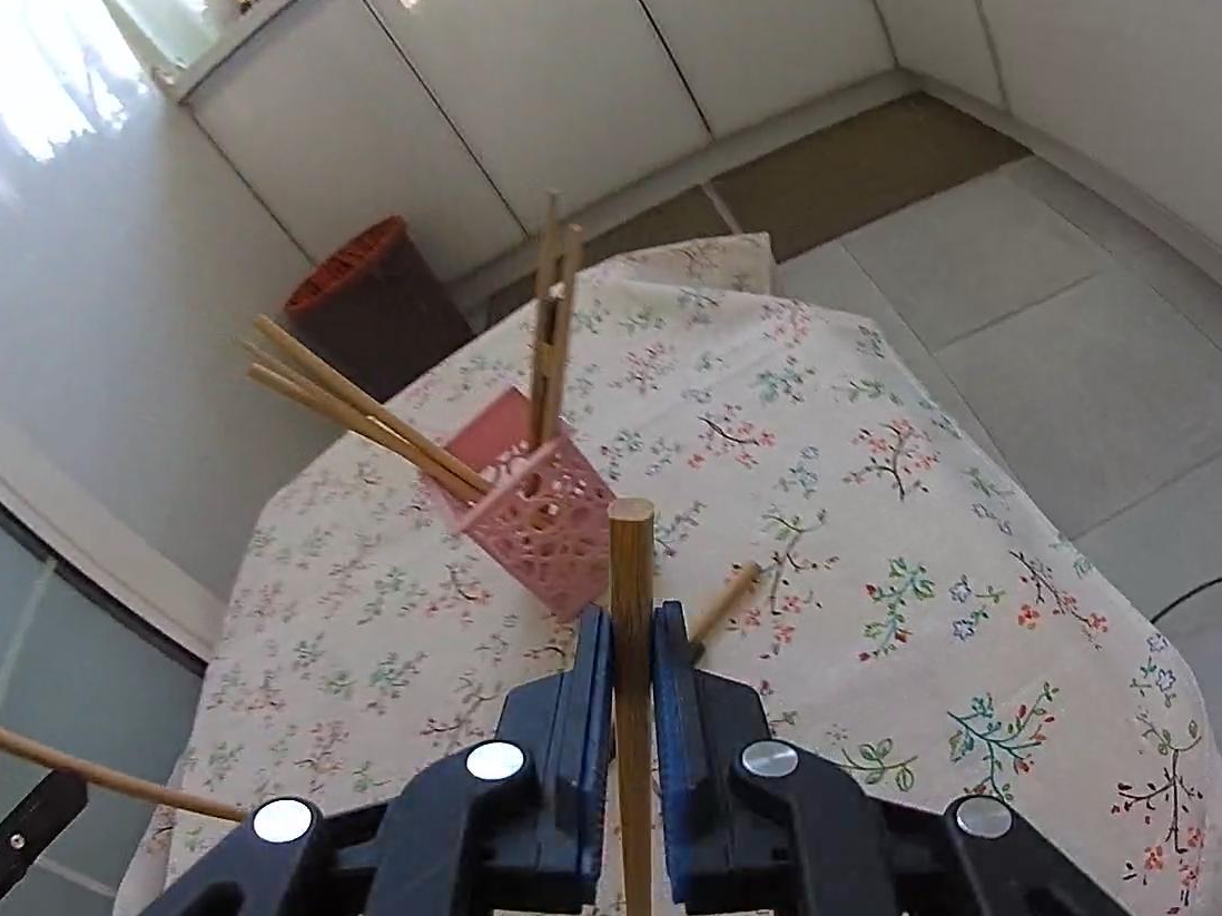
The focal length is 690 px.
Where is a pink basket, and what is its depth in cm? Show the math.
Position in the image: (542, 521)
Opposite edges: (492, 557), (579, 452)
Span in pixels = sqrt((579 - 492)^2 + (557 - 452)^2) = 136 px
True span ≈ 6.7 cm
Distance from the camera = focal length * true span / span in pixels = 690 * 6.7 / 136 = 34.0 cm
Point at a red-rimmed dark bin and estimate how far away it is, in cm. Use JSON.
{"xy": [368, 309], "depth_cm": 100.8}
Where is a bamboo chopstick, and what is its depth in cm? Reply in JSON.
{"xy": [629, 515], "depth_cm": 10.7}
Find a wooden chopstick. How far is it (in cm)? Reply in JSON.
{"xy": [455, 465], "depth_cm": 35.2}
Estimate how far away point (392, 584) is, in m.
0.472
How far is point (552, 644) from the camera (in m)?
0.368
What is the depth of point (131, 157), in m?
0.789
